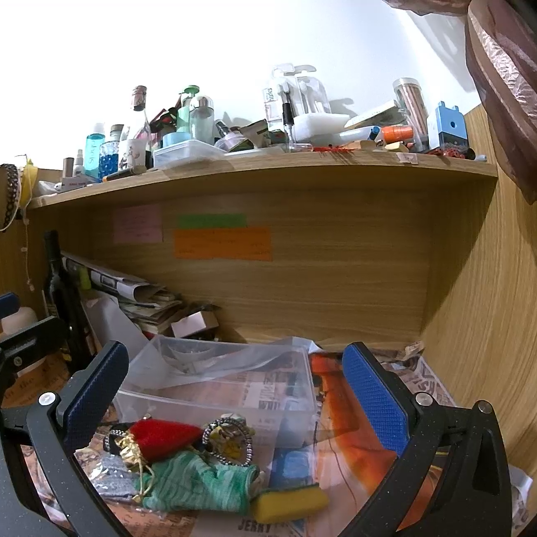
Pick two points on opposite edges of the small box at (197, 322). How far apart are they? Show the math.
True size ~ 9.2 cm
Endpoints: (172, 331), (215, 316)
Apparent size = sqrt((215 - 172)**2 + (331 - 316)**2) = 46 px
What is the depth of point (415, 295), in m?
0.403
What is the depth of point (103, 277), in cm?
44.9
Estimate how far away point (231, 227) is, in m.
0.492
